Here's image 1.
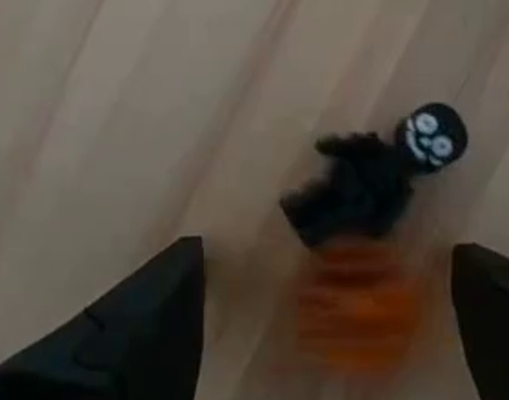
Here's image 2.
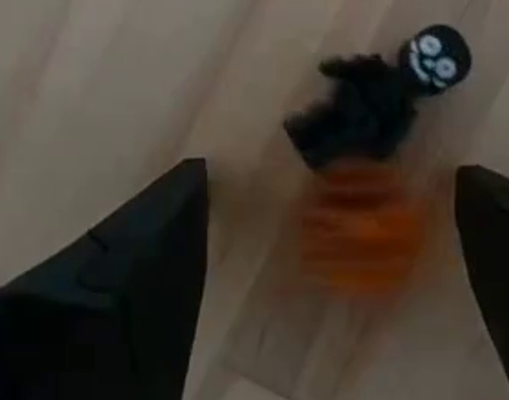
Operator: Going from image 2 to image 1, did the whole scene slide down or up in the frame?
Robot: down
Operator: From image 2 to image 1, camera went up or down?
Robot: up
